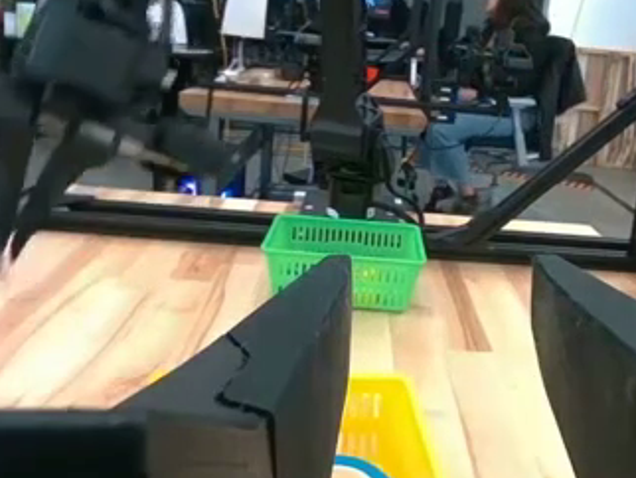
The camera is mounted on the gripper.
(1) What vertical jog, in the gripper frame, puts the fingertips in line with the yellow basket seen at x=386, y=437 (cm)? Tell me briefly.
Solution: Just 22.8 cm down.
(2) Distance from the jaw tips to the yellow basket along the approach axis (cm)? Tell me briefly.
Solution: Estimated 21.0 cm.
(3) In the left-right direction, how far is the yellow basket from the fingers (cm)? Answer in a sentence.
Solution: My estimate is 1.2 cm left.
